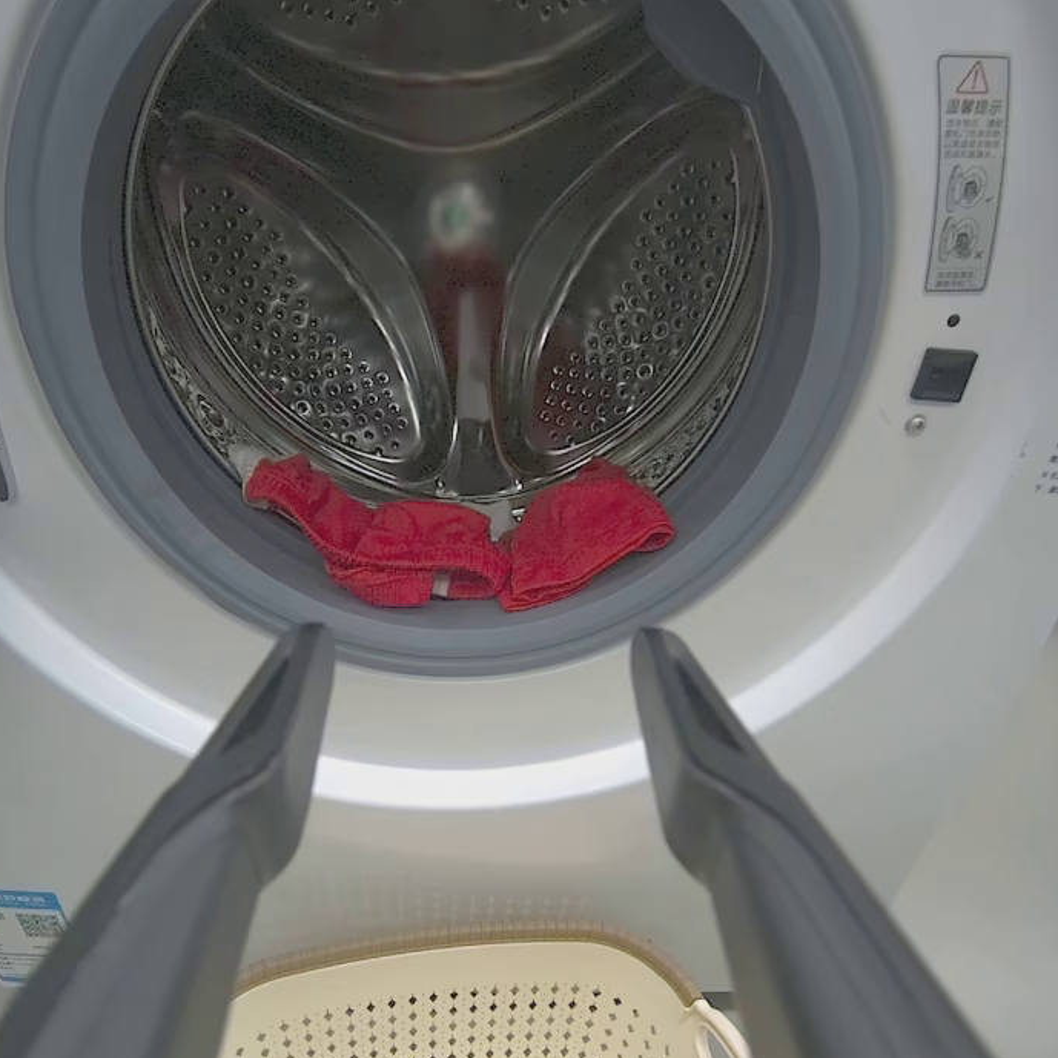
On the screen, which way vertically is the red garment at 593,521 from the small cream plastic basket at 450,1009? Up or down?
up

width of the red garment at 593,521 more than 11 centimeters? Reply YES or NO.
NO

